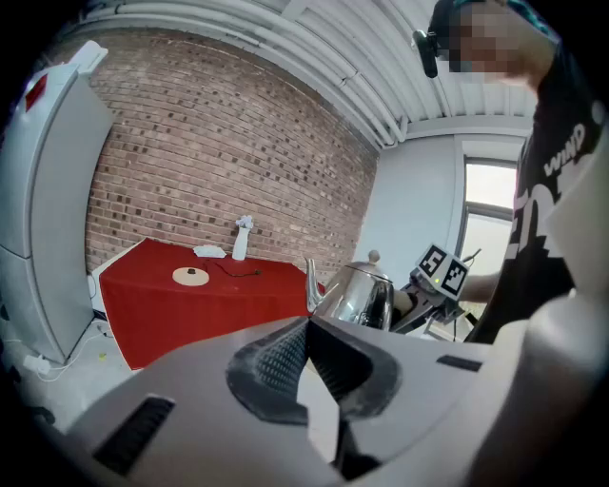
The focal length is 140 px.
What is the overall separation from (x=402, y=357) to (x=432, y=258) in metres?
0.26

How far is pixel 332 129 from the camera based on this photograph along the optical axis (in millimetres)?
1340

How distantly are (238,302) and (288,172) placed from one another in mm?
1107

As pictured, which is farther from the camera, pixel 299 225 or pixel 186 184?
pixel 299 225

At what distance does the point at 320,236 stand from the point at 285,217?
1.504 ft

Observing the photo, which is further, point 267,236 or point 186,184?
point 267,236

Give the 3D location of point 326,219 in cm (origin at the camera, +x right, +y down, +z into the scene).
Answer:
(23.3, -27.0, 155.4)

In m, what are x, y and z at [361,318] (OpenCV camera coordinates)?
(0.085, 0.114, 0.198)

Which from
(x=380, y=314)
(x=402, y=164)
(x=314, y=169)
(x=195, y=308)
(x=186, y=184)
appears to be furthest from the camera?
(x=402, y=164)

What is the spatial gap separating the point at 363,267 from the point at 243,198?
1073mm

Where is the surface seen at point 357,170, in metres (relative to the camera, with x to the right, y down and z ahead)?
(0.661, -0.938, 1.666)

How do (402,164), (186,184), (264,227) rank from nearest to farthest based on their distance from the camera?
1. (186,184)
2. (264,227)
3. (402,164)

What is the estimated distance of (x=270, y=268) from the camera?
3.438 ft

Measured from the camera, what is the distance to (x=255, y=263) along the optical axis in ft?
3.44

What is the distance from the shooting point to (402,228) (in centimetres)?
151.9

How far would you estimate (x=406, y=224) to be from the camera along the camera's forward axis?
58.43 inches

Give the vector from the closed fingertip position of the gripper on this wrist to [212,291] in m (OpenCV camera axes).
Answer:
(-0.387, 0.142, 0.401)

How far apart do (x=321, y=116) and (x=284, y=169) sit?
2.610 feet

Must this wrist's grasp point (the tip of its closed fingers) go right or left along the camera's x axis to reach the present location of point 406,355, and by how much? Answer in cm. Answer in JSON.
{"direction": "right", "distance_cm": 3.6}

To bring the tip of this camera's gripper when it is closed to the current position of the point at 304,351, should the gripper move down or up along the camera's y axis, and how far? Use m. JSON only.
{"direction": "down", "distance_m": 0.023}

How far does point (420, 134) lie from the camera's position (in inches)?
51.14

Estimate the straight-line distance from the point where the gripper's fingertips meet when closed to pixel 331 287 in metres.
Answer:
0.14

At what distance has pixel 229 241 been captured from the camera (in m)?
1.05

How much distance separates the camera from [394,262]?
1525 millimetres

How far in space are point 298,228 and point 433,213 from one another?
149.3 cm

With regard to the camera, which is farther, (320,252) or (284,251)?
(320,252)

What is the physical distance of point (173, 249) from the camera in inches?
29.20
